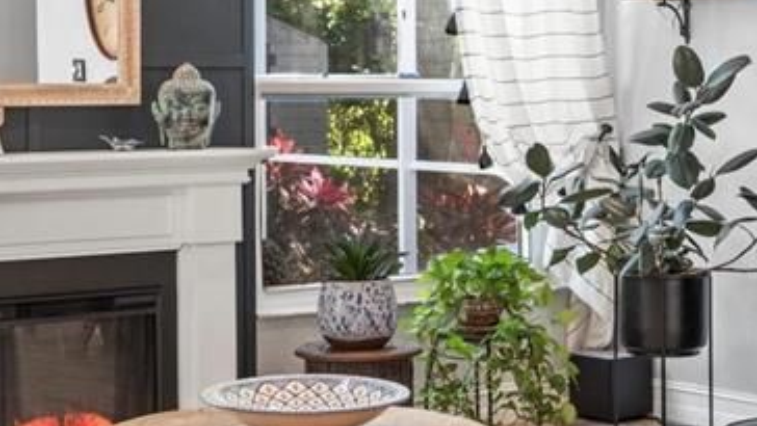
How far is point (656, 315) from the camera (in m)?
5.41
